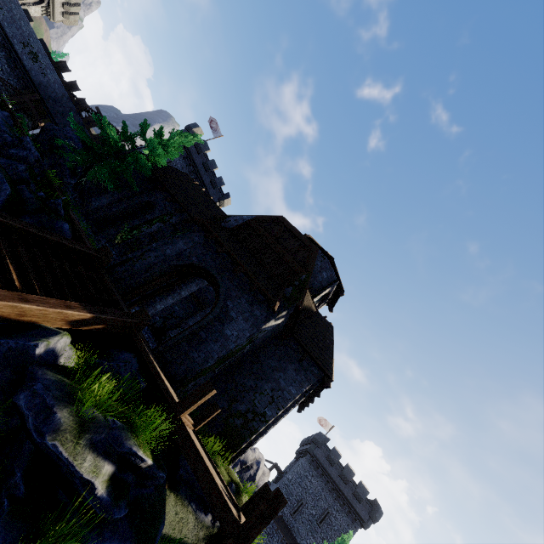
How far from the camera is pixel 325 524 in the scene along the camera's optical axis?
3462 centimetres

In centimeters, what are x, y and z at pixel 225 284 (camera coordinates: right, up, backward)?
(-210, -56, -1235)

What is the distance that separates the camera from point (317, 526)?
34.4 metres

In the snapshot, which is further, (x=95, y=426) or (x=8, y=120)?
(x=8, y=120)

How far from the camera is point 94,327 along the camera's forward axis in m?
7.08

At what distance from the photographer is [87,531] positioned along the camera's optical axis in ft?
15.3

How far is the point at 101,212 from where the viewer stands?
59.3ft

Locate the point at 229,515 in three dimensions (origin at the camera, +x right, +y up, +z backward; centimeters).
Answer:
(-91, -525, -586)

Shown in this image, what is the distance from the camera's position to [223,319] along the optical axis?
37.2 ft

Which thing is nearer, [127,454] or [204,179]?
[127,454]

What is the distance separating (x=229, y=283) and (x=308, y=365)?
5.77 metres

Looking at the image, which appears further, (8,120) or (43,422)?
(8,120)

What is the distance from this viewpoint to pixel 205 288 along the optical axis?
21.9 m

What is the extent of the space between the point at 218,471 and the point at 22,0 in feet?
171

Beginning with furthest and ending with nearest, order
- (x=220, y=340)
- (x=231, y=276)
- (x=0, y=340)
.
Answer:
(x=231, y=276), (x=220, y=340), (x=0, y=340)

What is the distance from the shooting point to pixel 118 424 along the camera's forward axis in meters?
5.21

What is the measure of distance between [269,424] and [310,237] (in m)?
11.6

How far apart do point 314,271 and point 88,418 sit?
14475 mm

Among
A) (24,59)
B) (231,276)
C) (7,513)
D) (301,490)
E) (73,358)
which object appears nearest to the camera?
(7,513)

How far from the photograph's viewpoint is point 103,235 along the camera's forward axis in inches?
670

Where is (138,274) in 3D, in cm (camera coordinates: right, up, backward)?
(-598, -13, -1215)

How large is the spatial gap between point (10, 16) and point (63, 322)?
42.5 metres

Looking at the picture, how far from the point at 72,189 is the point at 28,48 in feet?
88.3
